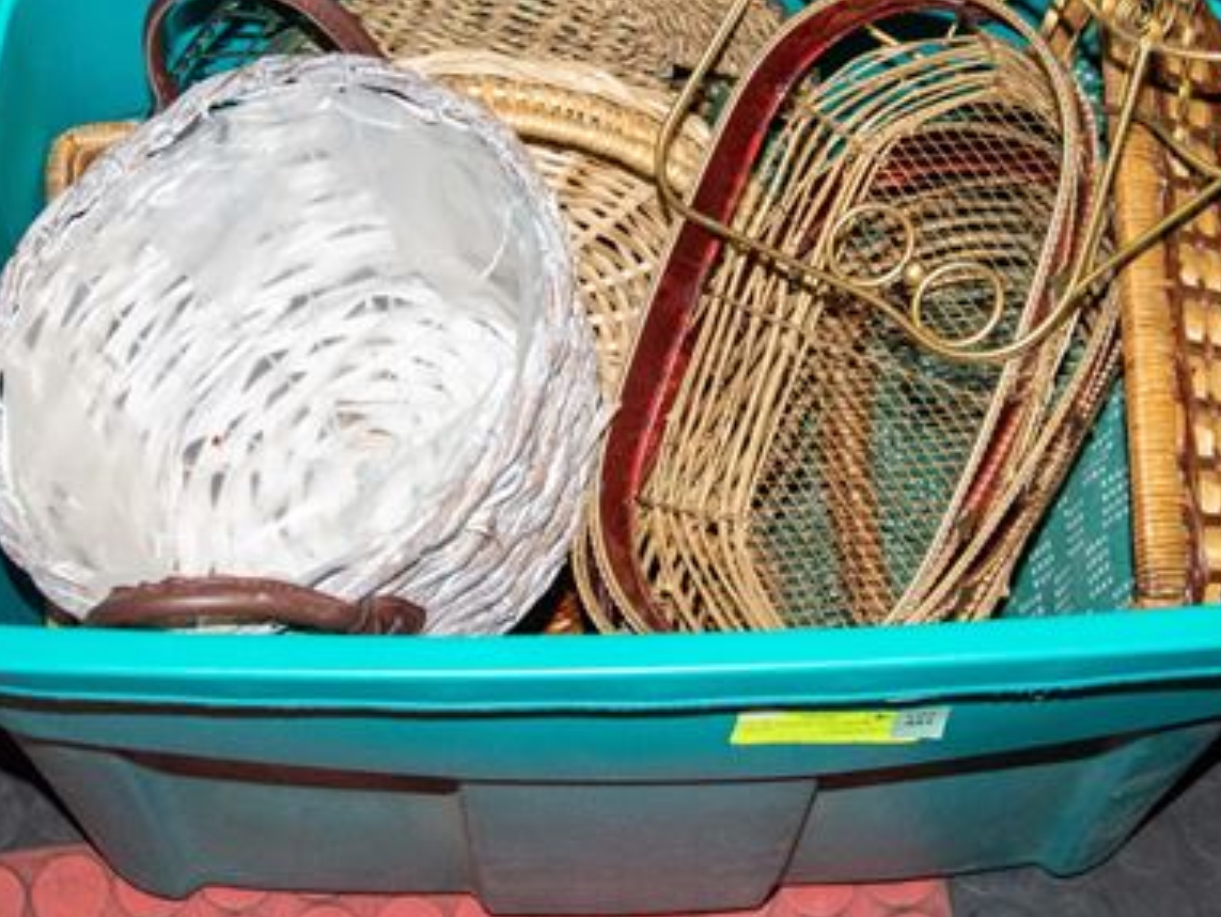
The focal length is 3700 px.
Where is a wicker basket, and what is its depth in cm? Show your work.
Location: (860, 331)
Opposite edges: (738, 626), (995, 11)
Size in pixels = √((995 - 738)² + (626 - 11)²) = 667 px
Physical size ≈ 28.4 cm
Distance = focal length · physical size / size in pixels = 3700 · 28.4 / 667 = 157.5 cm
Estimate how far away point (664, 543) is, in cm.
154.4
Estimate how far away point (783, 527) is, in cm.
160.6
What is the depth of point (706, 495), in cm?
157.0
